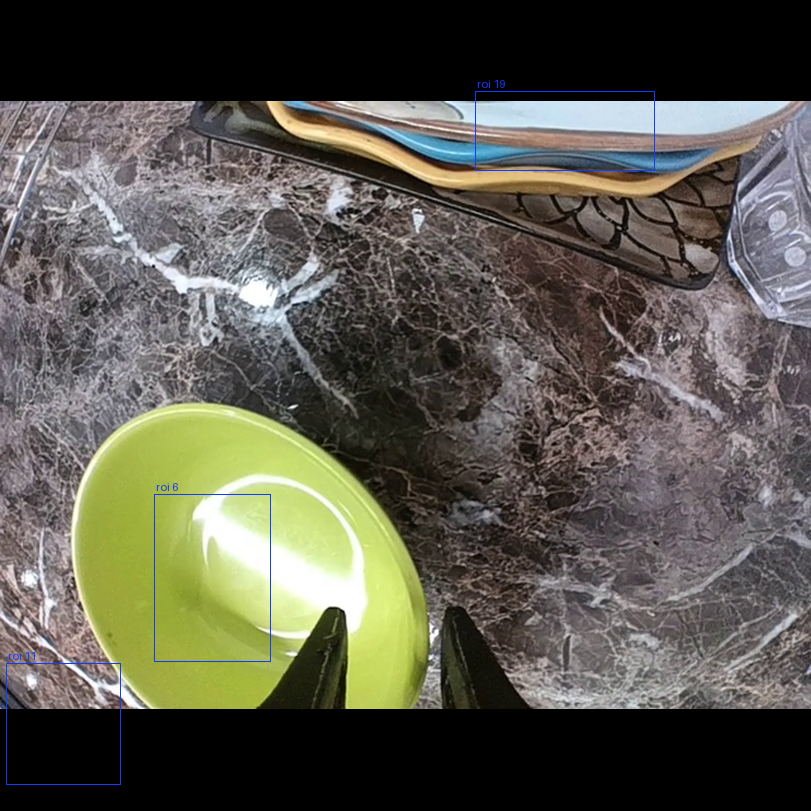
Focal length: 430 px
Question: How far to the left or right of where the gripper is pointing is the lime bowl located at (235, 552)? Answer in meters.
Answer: 0.056 left

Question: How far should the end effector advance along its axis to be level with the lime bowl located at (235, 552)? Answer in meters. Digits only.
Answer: 0.042

